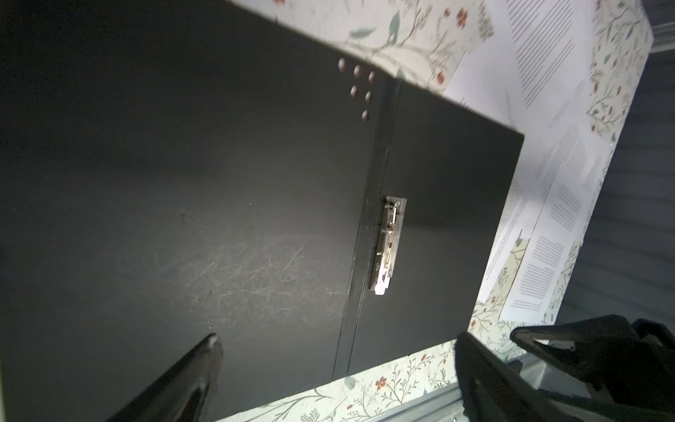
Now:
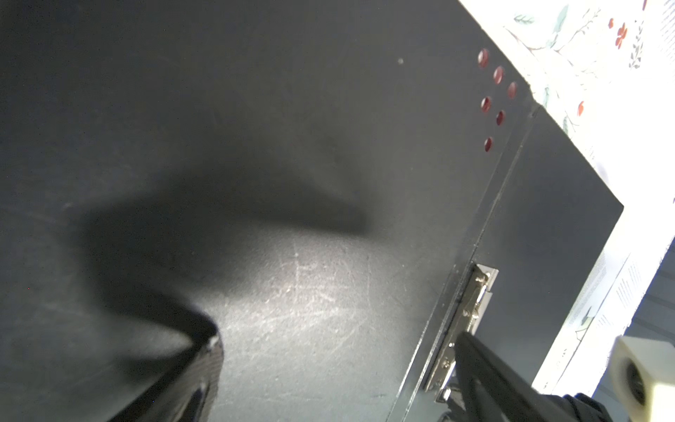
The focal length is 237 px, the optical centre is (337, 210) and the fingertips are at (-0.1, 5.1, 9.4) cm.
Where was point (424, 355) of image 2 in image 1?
[362, 264]
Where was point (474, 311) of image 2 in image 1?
[387, 228]
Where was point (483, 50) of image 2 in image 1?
[341, 59]
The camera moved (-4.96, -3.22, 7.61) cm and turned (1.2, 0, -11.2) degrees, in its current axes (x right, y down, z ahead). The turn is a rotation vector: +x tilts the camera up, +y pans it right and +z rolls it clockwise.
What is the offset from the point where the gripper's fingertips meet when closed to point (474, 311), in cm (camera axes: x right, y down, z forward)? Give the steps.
Match in image 1: (387, 228)
Lens distortion: small
Without the rotation = (387, 228) rotated by (-1.2, 0, 11.2) degrees = (382, 242)
Parallax in x = 382 - 474 = -92 px
Pixels from centre = 382 - 337 = 45 px
Depth = (focal length · move right - pixels from centre · move ahead) / parallax = (237 · (-4.96) - 45 · 7.61) / (-92) = (-1175.52 - 342.45) / (-92) = -1517.97 / (-92) = 16.5 cm
Right of the camera ≈ 9.5 cm
Down from the camera ≈ 6.6 cm
Offset = (right, down, depth) - fingertips = (9.5, 6.6, 16.5) - (-0.1, 5.1, 9.4) = (9.6, 1.5, 7.1) cm
If I closed now, would that point be between the fingertips? no
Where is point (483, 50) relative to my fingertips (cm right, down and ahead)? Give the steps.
Match in image 1: (341, 59)
Lens distortion: small
Without the rotation = (341, 59) rotated by (-1.2, 0, 11.2) degrees = (369, 69)
Parallax in x = 369 - 483 = -114 px
Pixels from centre = 369 - 337 = 32 px
Depth = (focal length · move right - pixels from centre · move ahead) / parallax = (237 · (-4.96) - 32 · 7.61) / (-114) = (-1175.52 - 243.52) / (-114) = -1419.04 / (-114) = 12.4 cm
Right of the camera ≈ 7.6 cm
Down from the camera ≈ -7.9 cm
Offset = (right, down, depth) - fingertips = (7.6, -7.9, 12.4) - (-0.1, 5.1, 9.4) = (7.7, -13.0, 3.0) cm
If I closed now, would that point be between the fingertips? no
